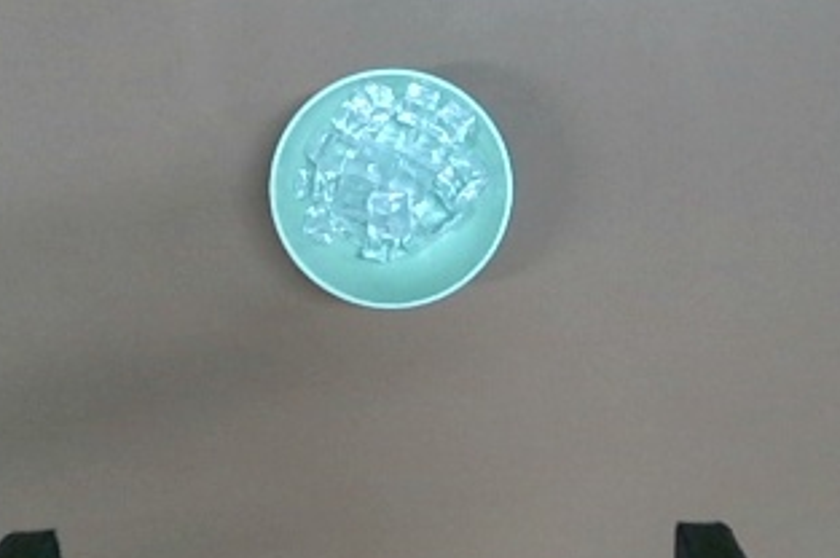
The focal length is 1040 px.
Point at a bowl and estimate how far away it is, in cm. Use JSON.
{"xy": [299, 229], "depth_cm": 59.3}
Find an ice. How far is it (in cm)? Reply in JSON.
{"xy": [395, 178], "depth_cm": 59.9}
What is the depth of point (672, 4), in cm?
62.1
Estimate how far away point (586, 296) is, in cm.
64.3
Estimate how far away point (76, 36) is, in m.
0.611
